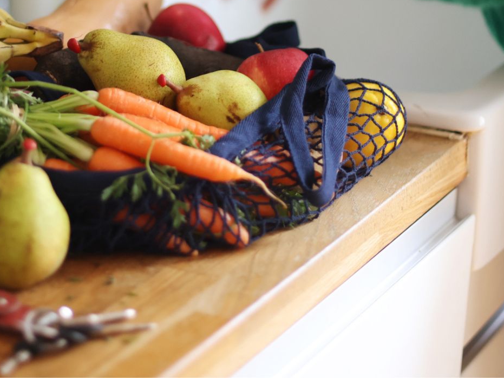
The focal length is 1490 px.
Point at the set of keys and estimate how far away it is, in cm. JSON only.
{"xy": [37, 324], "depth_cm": 106.6}
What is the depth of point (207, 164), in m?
1.168
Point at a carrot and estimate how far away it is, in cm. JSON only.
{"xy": [170, 153], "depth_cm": 117.7}
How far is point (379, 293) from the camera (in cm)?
128.6
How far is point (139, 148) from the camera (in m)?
1.187
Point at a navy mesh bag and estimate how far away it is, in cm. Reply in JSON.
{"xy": [197, 206], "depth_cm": 116.6}
